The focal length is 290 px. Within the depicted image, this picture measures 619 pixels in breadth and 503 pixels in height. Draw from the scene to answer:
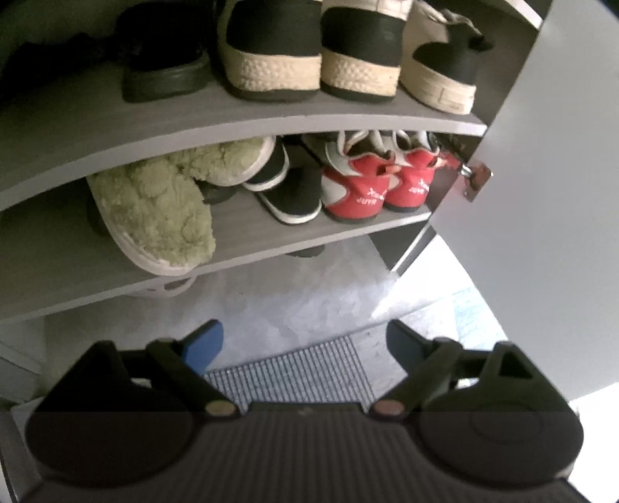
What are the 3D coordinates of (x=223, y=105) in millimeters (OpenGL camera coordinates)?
(-68, 119, -196)

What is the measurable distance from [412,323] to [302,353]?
235 millimetres

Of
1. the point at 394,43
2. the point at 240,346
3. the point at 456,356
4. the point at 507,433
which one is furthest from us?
the point at 240,346

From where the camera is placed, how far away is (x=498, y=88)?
25.9 centimetres

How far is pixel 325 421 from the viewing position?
0.055 meters

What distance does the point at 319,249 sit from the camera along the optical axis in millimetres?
594

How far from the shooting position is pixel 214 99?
0.200 meters

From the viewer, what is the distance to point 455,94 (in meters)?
0.246

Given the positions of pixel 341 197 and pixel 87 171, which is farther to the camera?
pixel 341 197

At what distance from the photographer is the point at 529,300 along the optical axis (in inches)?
12.29

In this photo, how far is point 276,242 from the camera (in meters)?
0.358

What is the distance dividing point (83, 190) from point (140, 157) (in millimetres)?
282

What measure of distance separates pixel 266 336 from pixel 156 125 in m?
0.400

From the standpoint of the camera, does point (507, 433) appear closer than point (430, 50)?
Yes

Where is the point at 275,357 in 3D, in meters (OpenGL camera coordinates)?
(-0.058, -0.174, -0.471)

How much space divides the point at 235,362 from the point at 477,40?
0.569 m

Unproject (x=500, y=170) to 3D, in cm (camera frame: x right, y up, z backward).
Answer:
(25.4, 11.5, -30.6)

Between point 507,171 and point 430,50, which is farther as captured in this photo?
point 507,171

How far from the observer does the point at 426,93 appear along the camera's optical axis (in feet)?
0.859

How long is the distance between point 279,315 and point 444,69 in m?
0.465

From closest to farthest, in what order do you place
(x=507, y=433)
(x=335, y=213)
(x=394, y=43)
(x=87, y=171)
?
(x=507, y=433) < (x=87, y=171) < (x=394, y=43) < (x=335, y=213)

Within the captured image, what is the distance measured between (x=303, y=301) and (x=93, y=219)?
0.392 m

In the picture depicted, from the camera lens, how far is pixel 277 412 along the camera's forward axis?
0.190ft
